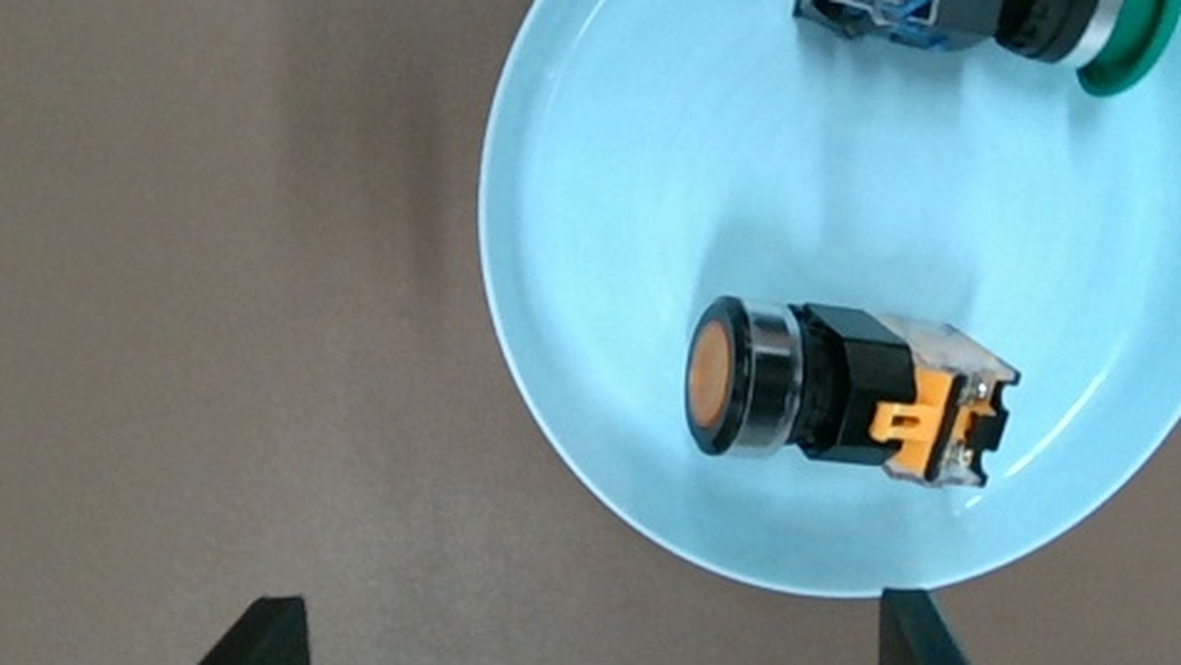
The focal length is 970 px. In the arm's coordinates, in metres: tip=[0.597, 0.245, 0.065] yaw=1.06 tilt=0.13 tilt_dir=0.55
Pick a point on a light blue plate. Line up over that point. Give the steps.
Light blue plate: pixel (693, 148)
Where the gripper would land: (587, 487)
Offset right in the picture ~ 0.028 m
Offset up in the picture ~ 0.074 m
Picture right, in the arm's axes = (cos(yaw), sin(yaw)) = (cos(1.06), sin(1.06)) = (0.489, 0.872)
Picture up, in the arm's axes = (-sin(yaw), cos(yaw)) = (-0.872, 0.489)
Move = offset right * picture right + offset up * picture up = 0.028 * (0.489, 0.872) + 0.074 * (-0.872, 0.489) = (-0.051, 0.061) m
New position = tip + move = (0.597, 0.245) + (-0.051, 0.061) = (0.546, 0.306) m
Length of the move = sqrt((-0.051)**2 + 0.061**2) = 0.080 m
Lined up before the move (within 0.02 m)? 0.080 >= 0.02, so no
